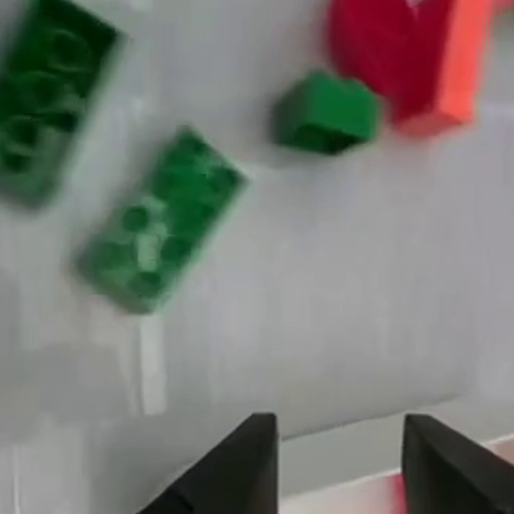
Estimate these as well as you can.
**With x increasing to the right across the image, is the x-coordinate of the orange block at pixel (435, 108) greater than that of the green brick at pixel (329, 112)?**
yes

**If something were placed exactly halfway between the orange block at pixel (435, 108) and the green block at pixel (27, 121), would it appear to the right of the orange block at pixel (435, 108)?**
no

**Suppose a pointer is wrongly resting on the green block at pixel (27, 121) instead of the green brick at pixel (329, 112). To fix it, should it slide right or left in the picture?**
right

